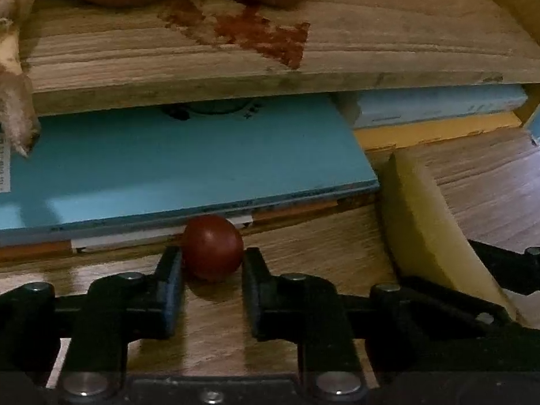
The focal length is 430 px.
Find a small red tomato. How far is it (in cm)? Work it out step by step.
Position in the image: (212, 247)
Edges: (203, 215), (221, 281)
Apparent span = √((221 - 203)² + (281 - 215)²) = 68 px
Physical span ≈ 2.6 cm
Distance from the camera = focal length · physical span / apparent span = 430 · 2.6 / 68 = 16.4 cm
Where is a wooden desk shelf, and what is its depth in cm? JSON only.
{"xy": [381, 45], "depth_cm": 19.8}
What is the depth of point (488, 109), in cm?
28.3
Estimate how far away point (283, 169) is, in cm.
19.4
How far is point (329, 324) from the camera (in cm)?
7.9
